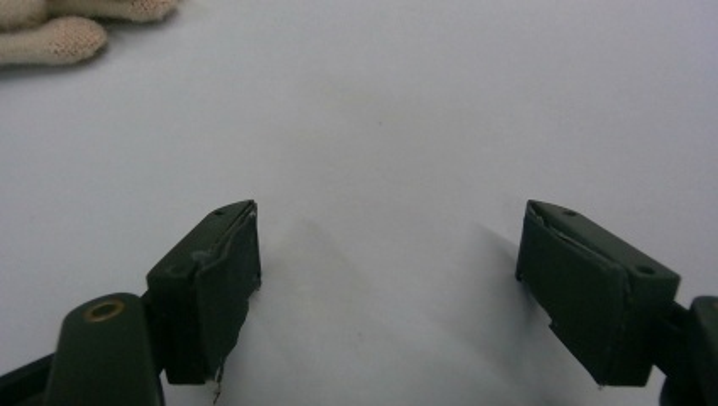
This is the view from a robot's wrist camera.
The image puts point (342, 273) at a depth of 10.7 centimetres.
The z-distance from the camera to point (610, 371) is 6.4 centimetres.
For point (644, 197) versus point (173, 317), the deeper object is point (644, 197).
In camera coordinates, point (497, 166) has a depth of 12.5 centimetres.
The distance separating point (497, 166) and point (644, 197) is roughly 4.8 centimetres.
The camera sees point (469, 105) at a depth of 13.8 centimetres.
